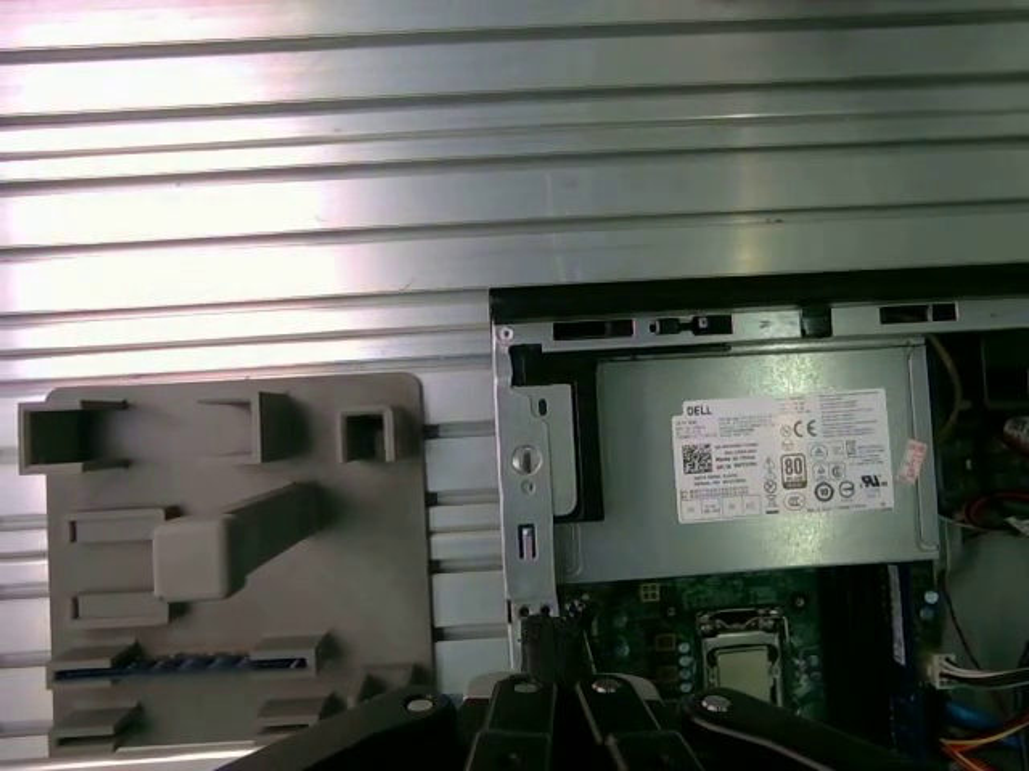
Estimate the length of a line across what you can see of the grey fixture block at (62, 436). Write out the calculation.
Real span: about 4.3 cm
Endpoints: (20, 436), (103, 436)
Span in pixels = 103 - 20 = 83 px
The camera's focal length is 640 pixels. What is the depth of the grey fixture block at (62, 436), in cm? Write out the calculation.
Depth = focal length * real span / span in pixels = 640 * 4.3 / 83 = 33.2 cm
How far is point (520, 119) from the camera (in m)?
0.38
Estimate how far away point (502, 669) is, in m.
0.37
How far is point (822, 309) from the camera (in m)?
0.21
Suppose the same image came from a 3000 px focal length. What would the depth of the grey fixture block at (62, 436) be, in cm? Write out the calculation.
Depth = focal length * real span / span in pixels = 3000 * 4.3 / 83 = 155.4 cm
